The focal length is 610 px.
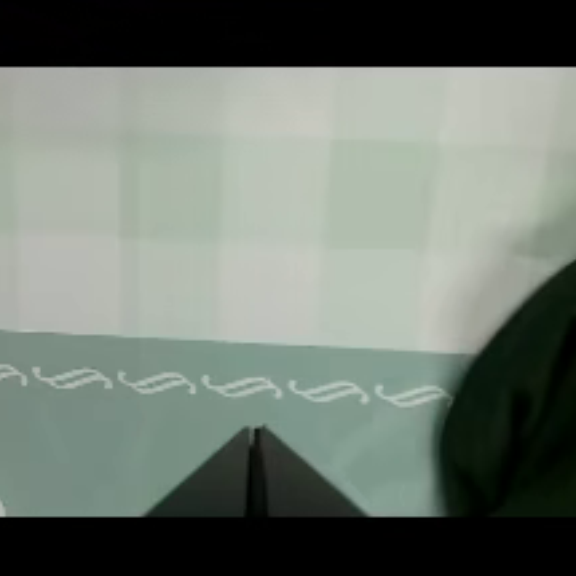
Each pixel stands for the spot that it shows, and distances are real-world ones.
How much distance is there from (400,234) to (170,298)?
98 millimetres

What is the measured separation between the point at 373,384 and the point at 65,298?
136 millimetres

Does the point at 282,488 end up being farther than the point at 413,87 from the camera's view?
No

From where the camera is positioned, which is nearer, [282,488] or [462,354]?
[282,488]

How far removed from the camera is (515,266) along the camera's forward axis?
0.257 m

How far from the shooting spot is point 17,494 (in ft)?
0.888

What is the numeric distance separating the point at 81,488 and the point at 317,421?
0.369ft

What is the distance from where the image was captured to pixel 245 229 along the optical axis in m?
0.251

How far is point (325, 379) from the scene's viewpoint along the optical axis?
264mm

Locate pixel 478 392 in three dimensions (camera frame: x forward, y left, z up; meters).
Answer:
(0.264, -0.080, -0.044)

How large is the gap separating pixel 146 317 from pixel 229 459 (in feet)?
0.357

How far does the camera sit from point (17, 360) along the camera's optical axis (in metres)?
0.258

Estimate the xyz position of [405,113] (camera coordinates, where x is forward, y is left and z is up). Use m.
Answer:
(0.244, -0.045, 0.066)

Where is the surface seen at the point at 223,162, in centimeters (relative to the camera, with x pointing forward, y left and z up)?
(24.5, 2.6, 5.0)

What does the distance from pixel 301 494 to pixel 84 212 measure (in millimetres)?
158

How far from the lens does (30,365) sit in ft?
0.847

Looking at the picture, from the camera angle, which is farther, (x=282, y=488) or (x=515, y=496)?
(x=515, y=496)

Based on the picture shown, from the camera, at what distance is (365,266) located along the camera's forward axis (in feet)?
0.838

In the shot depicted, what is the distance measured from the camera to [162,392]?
0.862 ft

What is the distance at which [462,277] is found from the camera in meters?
0.257

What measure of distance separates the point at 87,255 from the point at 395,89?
138 mm
